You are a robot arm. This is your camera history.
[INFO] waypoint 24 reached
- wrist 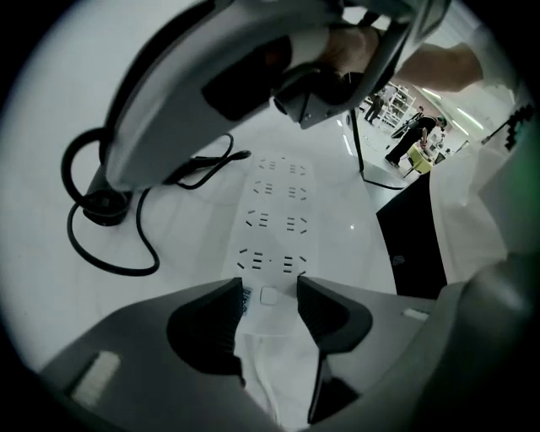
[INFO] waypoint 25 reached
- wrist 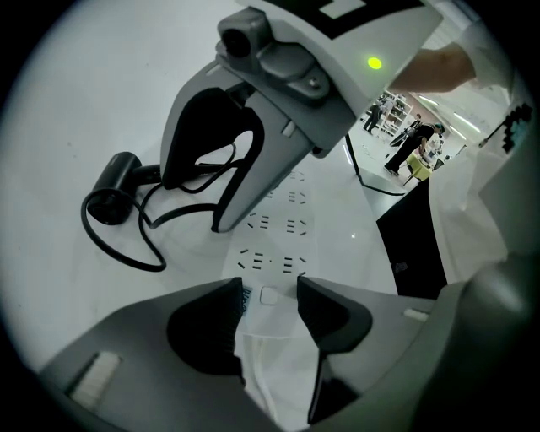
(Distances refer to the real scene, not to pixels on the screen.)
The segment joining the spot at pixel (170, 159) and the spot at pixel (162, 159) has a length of 1.0 centimeters.
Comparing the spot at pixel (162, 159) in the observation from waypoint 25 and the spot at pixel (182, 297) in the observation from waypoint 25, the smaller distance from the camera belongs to the spot at pixel (182, 297) in the observation from waypoint 25.
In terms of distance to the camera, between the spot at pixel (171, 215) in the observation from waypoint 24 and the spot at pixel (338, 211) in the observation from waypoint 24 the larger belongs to the spot at pixel (338, 211) in the observation from waypoint 24.
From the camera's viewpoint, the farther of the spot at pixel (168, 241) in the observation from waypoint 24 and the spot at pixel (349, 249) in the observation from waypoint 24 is the spot at pixel (349, 249) in the observation from waypoint 24.
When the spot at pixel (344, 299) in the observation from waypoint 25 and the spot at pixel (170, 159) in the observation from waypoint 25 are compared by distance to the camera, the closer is the spot at pixel (344, 299) in the observation from waypoint 25.
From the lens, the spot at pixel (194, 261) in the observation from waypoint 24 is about 13.7 centimeters away.
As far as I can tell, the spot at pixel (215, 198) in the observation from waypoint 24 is 17.8 centimeters from the camera.
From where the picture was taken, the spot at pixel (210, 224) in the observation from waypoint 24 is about 16.1 centimeters away.
